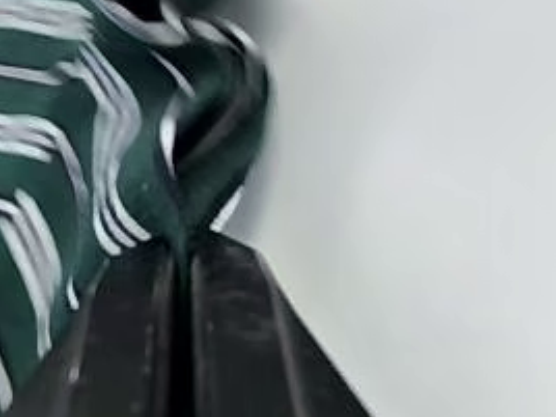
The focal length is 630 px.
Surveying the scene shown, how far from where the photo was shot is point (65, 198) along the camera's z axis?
160 millimetres

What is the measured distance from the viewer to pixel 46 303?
0.505 ft

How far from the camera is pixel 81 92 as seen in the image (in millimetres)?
168

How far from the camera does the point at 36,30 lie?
0.624ft

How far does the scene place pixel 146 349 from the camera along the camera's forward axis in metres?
0.067

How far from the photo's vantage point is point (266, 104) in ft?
0.501

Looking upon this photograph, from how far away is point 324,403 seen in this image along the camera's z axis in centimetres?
6.3

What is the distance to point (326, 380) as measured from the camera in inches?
2.60

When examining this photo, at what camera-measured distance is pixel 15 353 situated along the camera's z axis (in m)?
0.153
